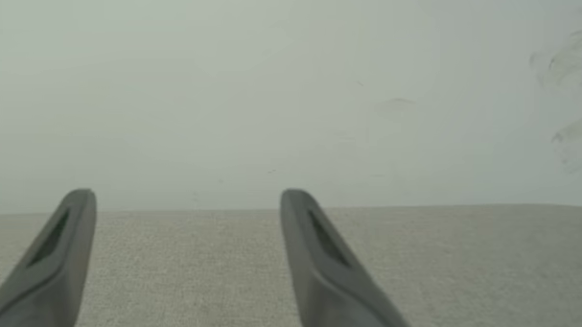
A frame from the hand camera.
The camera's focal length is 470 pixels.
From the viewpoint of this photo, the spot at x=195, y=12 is 58.4cm away.
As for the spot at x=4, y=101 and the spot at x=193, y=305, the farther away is the spot at x=4, y=101.
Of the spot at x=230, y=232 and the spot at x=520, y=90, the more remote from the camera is the spot at x=520, y=90.
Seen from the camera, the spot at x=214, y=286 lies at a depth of 35.8cm.
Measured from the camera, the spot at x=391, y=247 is 42.6cm away.
